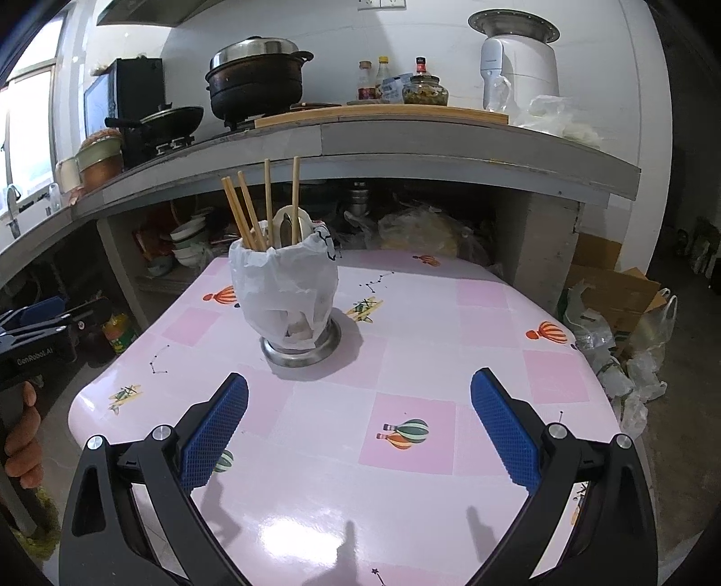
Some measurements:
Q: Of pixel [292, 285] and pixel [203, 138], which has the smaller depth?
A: Pixel [292, 285].
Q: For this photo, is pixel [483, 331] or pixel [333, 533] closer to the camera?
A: Pixel [333, 533].
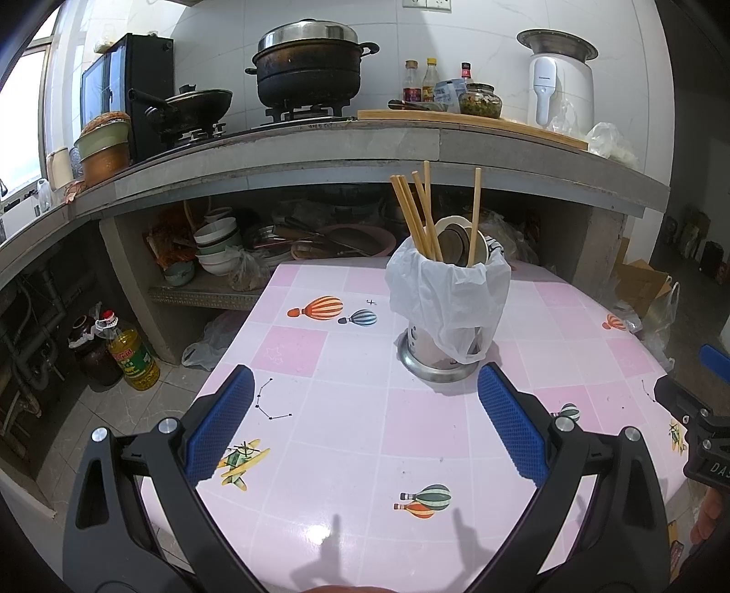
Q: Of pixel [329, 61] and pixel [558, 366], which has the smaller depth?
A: Pixel [558, 366].
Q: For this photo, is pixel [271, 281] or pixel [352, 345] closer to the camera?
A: Pixel [352, 345].
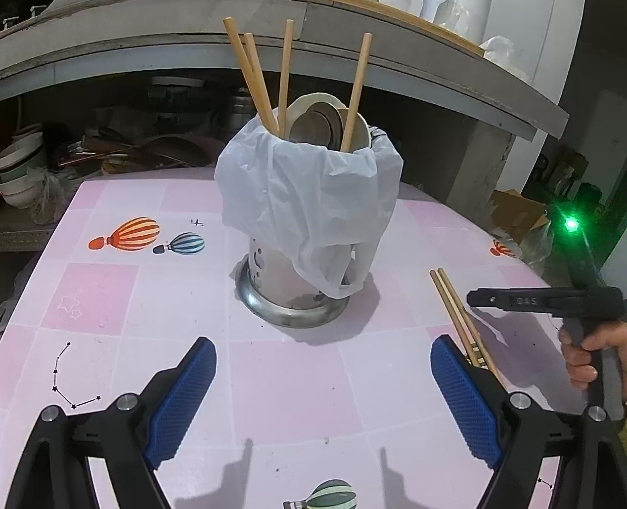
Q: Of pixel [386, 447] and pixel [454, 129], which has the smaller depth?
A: Pixel [386, 447].
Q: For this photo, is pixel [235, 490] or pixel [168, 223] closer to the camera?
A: Pixel [235, 490].
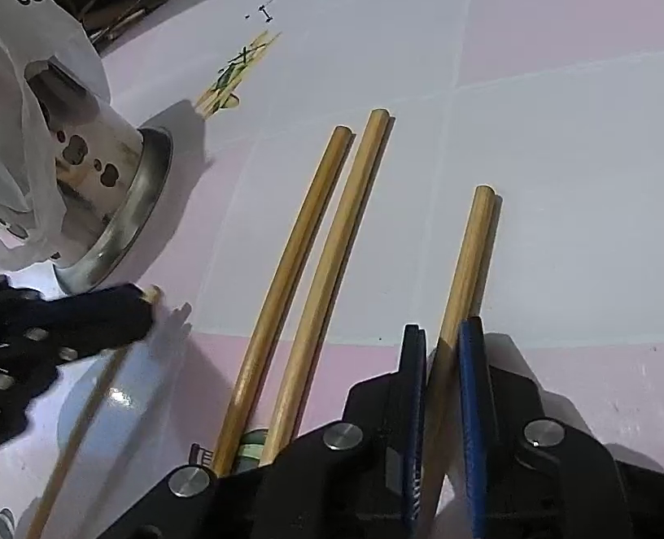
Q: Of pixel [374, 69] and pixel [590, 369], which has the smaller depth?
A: Pixel [590, 369].
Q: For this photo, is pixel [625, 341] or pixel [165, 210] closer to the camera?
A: Pixel [625, 341].
